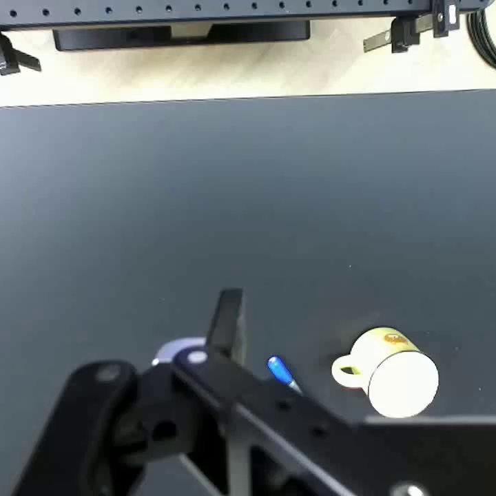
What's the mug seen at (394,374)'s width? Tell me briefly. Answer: It measures about 11.9cm.
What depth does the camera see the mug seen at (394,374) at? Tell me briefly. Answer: Maybe 61.1cm.
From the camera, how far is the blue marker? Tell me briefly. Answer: Its depth is about 66.2cm.
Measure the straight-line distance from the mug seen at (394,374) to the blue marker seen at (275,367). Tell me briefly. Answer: Just about 15.4cm.
